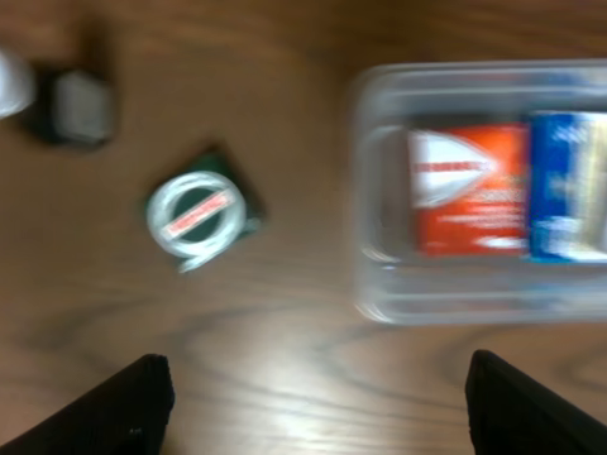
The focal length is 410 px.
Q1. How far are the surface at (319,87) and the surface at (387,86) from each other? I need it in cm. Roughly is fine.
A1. Approximately 5 centimeters

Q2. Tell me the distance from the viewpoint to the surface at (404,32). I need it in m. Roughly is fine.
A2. Approximately 0.29 meters

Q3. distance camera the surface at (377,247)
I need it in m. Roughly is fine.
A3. Approximately 0.31 meters

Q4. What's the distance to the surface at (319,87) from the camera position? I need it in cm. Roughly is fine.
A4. Approximately 30 centimeters

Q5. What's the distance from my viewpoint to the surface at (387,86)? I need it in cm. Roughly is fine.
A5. Approximately 30 centimeters

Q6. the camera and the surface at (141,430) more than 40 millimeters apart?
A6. Yes

